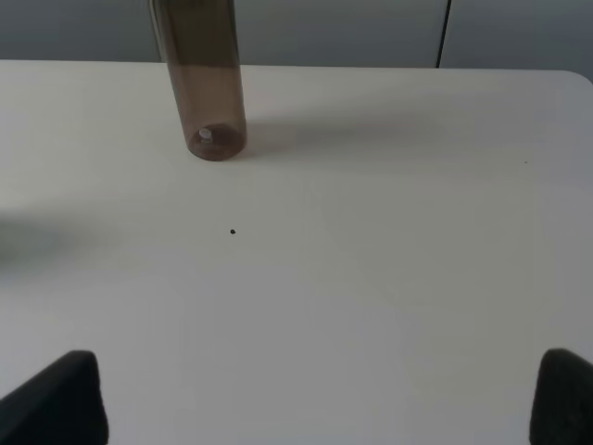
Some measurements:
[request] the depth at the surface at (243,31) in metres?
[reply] Looks like 0.700 metres.
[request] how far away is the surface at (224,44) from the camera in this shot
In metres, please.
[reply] Close to 0.447 metres.
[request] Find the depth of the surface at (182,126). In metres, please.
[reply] Approximately 0.511 metres.
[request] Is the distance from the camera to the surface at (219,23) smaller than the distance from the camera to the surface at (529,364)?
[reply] No.
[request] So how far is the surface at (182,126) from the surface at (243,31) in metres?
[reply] Just about 0.243 metres.
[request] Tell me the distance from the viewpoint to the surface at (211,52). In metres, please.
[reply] It's 0.446 metres away.
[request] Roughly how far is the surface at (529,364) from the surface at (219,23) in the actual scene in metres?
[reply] About 0.326 metres apart.
